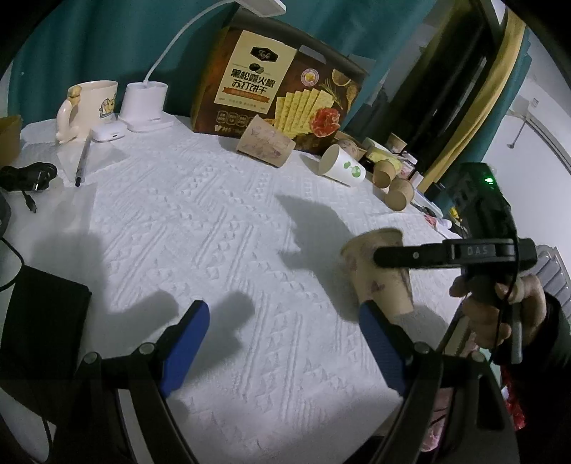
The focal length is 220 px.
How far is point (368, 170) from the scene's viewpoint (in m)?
0.619

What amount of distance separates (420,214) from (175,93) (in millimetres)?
740

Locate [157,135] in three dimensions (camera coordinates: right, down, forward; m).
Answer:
(-0.206, -0.178, 0.287)

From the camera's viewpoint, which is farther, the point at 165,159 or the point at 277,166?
the point at 277,166

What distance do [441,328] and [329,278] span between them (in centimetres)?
22.4

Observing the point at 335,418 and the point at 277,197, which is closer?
the point at 335,418

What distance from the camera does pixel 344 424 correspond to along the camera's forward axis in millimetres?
126

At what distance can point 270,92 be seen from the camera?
0.340 m

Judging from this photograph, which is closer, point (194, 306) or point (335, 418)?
point (194, 306)

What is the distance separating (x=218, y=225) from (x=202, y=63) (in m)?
0.397

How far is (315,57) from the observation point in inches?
11.89

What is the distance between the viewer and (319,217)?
311mm

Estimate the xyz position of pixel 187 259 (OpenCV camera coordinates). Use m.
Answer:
(-0.081, 0.013, 0.173)

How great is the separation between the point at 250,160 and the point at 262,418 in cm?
34.8

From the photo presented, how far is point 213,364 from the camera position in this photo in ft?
0.416

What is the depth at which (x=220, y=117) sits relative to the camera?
345mm

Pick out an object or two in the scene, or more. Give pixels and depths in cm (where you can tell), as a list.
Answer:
- cream mug [87,106]
- big brown cracker box [281,82]: 33.0 cm
- pen [81,160]
- white bumpy cloth [221,228]: 21.5 cm
- teal curtain [89,43]
- cartoon cup [382,281]: 18.2 cm

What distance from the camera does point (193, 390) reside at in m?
0.108
